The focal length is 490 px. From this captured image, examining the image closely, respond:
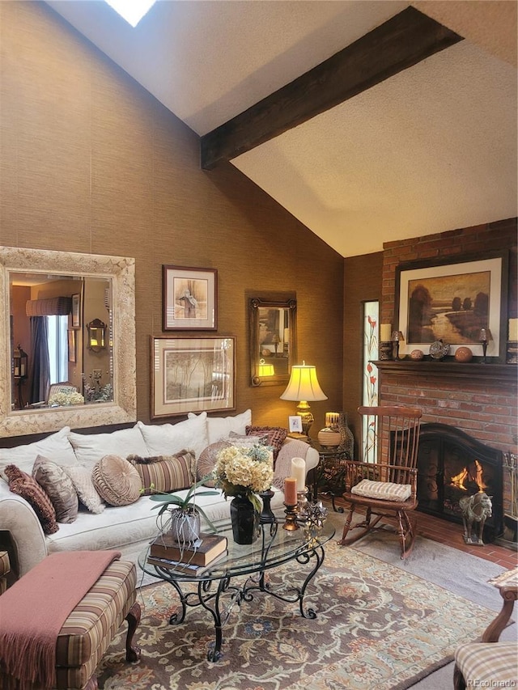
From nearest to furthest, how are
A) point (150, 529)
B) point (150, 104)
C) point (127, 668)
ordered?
point (127, 668) < point (150, 529) < point (150, 104)

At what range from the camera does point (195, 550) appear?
2406 mm

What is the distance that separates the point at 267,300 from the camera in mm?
4926

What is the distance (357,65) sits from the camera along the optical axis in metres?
3.03

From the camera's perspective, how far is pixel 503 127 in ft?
10.4

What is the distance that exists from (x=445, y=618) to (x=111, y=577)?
186 cm

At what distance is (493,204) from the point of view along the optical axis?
380cm

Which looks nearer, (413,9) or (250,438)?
(413,9)

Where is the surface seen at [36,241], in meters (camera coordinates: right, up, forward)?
(-1.63, 0.76, 3.61)

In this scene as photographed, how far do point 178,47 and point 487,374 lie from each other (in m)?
3.38

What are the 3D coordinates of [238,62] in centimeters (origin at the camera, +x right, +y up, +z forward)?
(-15, 199, 346)

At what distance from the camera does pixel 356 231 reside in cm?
494

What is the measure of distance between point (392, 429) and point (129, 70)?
3.87 meters

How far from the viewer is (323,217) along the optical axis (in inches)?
194

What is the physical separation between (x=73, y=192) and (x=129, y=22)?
1.25m

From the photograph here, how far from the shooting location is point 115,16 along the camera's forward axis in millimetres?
3457

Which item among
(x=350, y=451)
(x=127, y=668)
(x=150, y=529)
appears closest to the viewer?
(x=127, y=668)

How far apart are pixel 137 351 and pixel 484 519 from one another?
3046 mm

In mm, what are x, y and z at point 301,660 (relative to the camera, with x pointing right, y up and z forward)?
(208, -1547, 2406)

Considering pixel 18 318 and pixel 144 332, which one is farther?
pixel 144 332

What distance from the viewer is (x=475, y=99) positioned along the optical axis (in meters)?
3.04

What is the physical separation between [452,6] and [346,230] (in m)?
3.65

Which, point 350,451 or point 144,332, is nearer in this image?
point 144,332
